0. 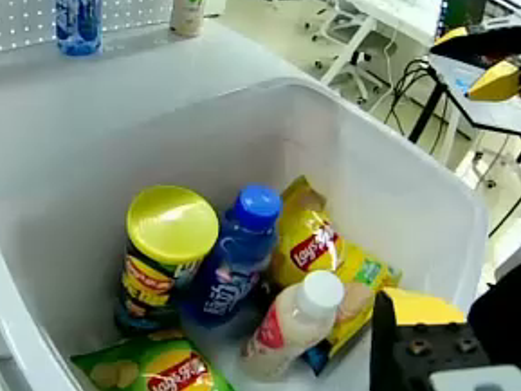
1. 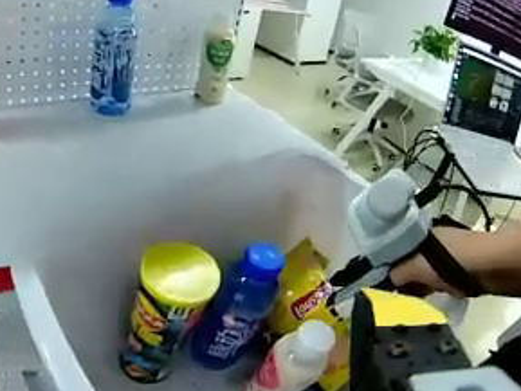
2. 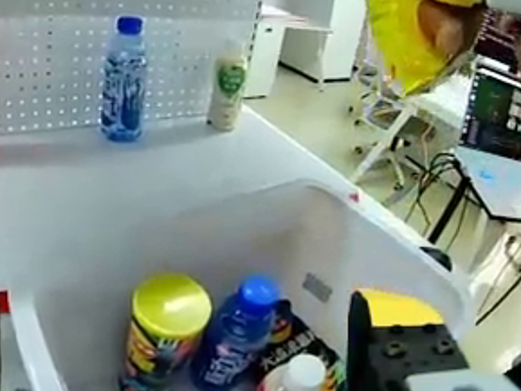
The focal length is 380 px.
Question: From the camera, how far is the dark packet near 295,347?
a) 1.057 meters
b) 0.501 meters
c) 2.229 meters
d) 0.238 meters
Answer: b) 0.501 meters

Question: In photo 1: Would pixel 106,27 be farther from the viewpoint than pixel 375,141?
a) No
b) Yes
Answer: a) No

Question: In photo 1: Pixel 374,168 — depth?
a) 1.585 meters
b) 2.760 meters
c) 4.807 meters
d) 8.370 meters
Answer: b) 2.760 meters

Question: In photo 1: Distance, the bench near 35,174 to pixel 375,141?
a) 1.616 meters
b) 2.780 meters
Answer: b) 2.780 meters

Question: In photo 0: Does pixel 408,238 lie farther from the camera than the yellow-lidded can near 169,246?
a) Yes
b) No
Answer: a) Yes

